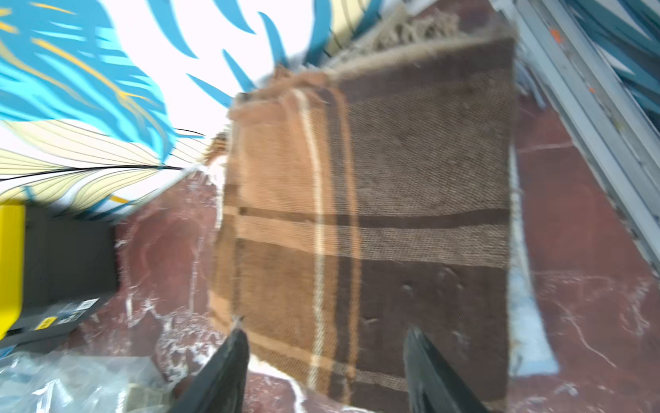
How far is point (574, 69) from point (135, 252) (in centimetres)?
66.0

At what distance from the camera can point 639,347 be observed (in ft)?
0.590

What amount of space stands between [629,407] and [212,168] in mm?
463

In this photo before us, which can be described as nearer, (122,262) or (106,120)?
(106,120)

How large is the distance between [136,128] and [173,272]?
0.210m

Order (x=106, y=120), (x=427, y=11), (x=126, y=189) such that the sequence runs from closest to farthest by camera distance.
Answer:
(x=427, y=11)
(x=106, y=120)
(x=126, y=189)

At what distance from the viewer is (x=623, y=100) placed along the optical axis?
22.7cm

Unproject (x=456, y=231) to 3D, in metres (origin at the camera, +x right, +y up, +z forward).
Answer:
(0.080, -0.014, 0.174)

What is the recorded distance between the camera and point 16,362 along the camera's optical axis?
54.0 cm

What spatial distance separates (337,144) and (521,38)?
195mm

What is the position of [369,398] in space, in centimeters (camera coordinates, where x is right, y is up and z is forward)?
(2.8, -12.5, 19.8)

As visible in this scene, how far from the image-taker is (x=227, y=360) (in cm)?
8.0

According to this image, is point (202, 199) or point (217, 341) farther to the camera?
point (202, 199)

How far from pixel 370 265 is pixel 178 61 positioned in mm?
291

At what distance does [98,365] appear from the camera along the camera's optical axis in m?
0.423

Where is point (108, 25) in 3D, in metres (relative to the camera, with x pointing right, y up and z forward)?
(-0.208, 0.158, 0.238)

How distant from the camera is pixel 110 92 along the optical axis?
0.987 feet

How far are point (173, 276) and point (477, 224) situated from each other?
0.437 metres

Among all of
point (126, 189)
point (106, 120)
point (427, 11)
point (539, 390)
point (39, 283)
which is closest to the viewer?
point (539, 390)

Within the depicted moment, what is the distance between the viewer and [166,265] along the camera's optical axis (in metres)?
0.437

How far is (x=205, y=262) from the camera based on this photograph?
1.288ft

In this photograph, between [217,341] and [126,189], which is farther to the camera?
[126,189]

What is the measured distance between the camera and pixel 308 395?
29.2cm
